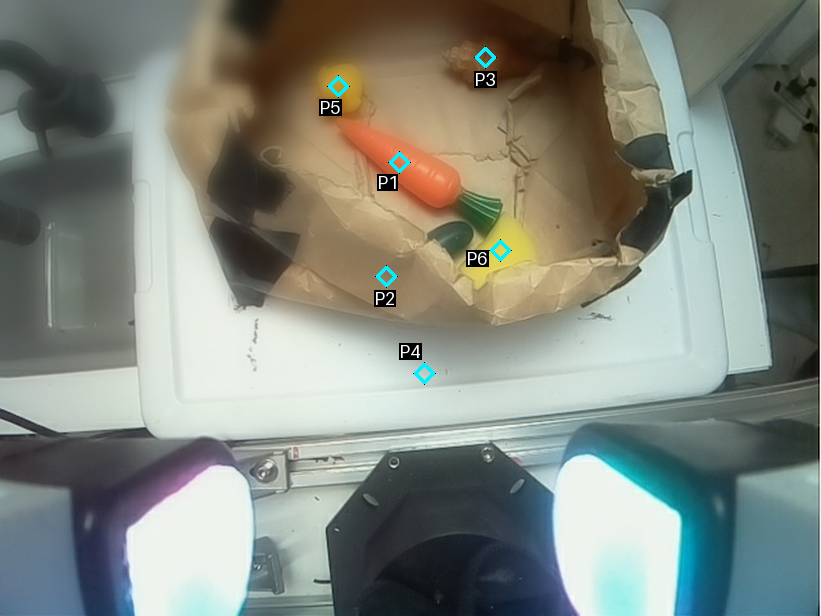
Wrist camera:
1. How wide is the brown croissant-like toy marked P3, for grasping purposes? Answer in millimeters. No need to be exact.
Just about 31 mm.
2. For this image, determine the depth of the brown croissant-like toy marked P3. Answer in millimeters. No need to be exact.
277 mm, roughly.
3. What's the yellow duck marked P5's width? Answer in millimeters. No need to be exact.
Maybe 31 mm.
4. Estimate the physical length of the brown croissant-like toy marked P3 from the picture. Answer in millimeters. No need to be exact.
It's 52 mm long.
